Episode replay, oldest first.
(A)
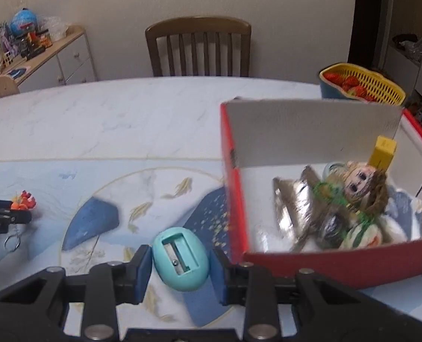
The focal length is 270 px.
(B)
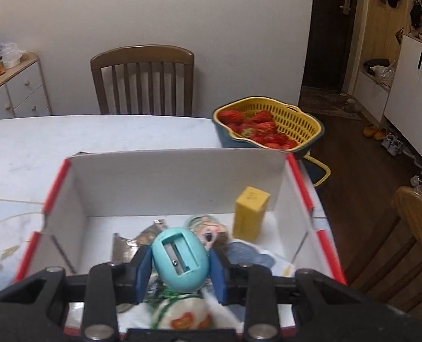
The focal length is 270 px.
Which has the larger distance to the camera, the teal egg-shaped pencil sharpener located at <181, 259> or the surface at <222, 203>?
the surface at <222, 203>
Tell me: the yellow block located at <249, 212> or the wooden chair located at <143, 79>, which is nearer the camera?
the yellow block
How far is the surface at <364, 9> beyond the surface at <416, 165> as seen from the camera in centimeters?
31.7 cm
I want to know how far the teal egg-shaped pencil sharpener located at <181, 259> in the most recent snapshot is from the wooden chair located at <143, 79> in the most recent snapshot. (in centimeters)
120.5 cm
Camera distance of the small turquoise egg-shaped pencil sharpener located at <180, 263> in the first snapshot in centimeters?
13.1 cm
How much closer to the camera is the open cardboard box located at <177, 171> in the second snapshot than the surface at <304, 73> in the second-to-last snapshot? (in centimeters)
95.4 cm
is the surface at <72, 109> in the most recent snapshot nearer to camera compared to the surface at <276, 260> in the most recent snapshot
no
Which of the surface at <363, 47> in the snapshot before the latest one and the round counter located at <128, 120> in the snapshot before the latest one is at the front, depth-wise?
the round counter located at <128, 120> in the snapshot before the latest one
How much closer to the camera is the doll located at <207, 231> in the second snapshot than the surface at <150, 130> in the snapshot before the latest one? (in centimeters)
18.3 cm
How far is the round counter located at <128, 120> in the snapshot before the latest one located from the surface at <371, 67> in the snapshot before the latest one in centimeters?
302.7 cm
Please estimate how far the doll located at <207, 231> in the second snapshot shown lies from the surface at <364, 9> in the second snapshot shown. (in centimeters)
300.9 cm
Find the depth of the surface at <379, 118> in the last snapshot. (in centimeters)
227.0 cm
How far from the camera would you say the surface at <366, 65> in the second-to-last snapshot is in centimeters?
265.6 cm
